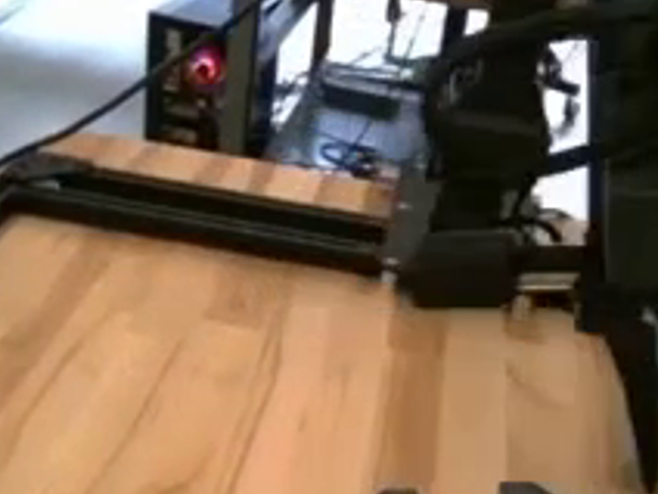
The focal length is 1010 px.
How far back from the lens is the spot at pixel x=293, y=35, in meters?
About 3.12 metres.
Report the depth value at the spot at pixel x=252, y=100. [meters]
About 2.34 metres.
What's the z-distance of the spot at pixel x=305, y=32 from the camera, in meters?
About 3.16 metres.
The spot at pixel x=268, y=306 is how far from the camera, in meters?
About 0.75 metres.
